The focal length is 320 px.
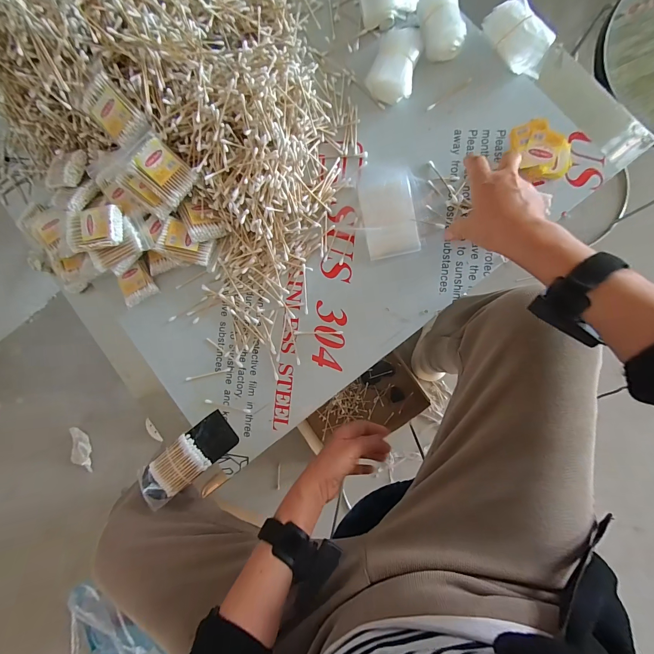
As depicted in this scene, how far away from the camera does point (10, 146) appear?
54.8cm

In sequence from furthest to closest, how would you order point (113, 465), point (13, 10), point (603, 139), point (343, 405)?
point (113, 465), point (343, 405), point (603, 139), point (13, 10)

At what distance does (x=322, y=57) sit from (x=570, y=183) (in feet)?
1.29

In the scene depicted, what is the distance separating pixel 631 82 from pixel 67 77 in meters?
0.75

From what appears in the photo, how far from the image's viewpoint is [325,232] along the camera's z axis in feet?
1.54

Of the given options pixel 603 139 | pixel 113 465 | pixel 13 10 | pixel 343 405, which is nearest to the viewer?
pixel 13 10

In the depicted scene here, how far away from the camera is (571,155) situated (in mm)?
434

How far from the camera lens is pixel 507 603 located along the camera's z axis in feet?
1.01

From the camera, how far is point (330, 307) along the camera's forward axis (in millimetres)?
469

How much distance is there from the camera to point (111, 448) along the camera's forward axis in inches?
41.16

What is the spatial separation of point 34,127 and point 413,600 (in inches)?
30.16

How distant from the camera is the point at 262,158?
417 mm

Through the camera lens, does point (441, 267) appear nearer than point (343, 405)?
Yes

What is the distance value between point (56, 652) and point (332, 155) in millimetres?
1706

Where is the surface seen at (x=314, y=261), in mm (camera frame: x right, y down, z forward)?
(-18, -94, 470)

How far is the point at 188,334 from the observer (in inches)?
19.61

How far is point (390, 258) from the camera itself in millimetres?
451

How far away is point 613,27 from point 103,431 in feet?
4.76

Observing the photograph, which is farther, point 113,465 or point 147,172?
point 113,465

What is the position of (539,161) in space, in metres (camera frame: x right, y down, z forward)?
(0.272, -0.213, 0.416)

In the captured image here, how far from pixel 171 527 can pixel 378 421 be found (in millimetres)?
566

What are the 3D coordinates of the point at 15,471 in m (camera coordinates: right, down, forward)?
(-1.146, 0.531, 1.194)

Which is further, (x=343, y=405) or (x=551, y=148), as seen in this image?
(x=343, y=405)
